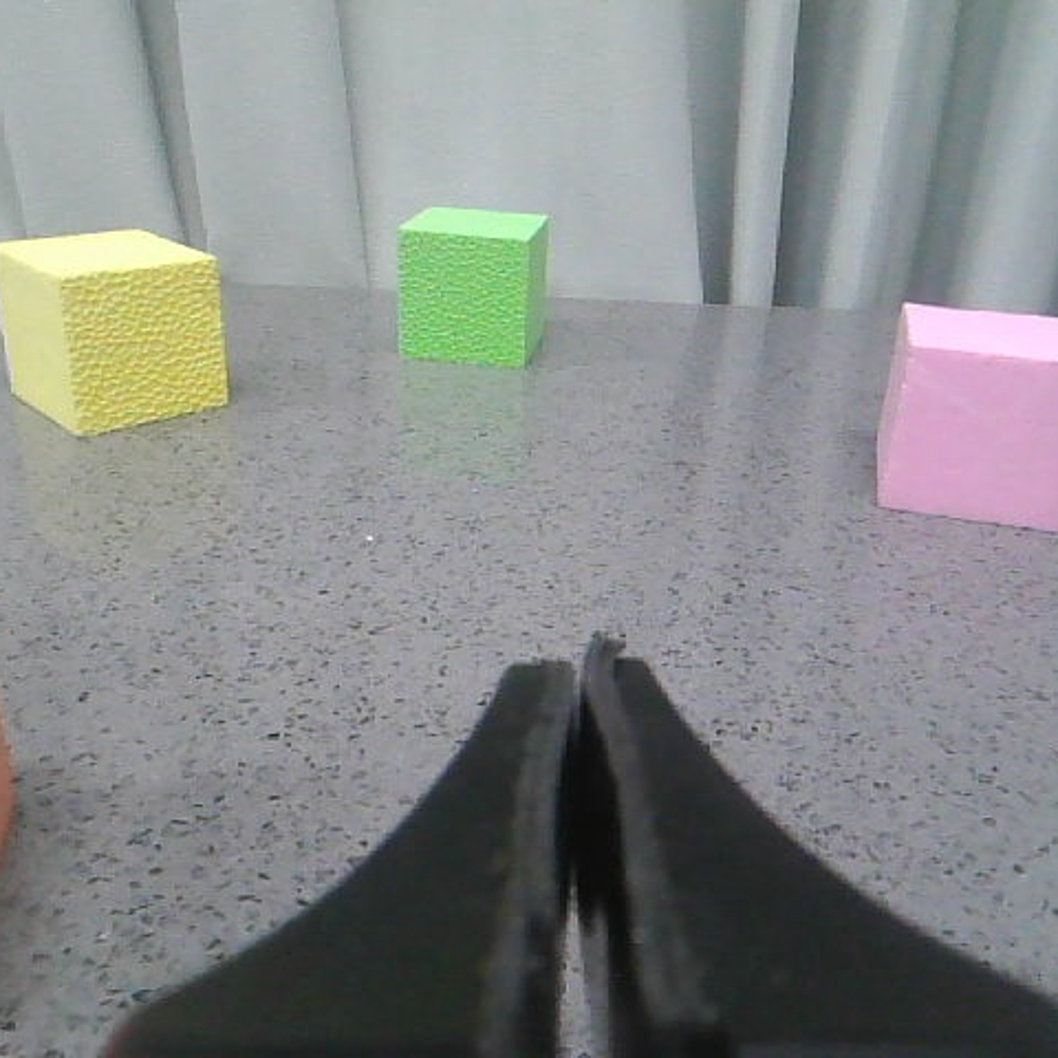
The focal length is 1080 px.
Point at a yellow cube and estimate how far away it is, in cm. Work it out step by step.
Position in the image: (111, 314)
Edges: (6, 342), (221, 320)
Apparent span = √((221 − 6)² + (342 − 320)²) = 216 px
True span ≈ 8.3 cm
Depth = focal length × true span ÷ apparent span = 1080 × 8.3 ÷ 216 = 41.5 cm
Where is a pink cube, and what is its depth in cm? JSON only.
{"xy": [997, 395], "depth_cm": 35.6}
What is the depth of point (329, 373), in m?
0.48
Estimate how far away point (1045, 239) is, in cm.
65.0
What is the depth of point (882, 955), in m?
0.07
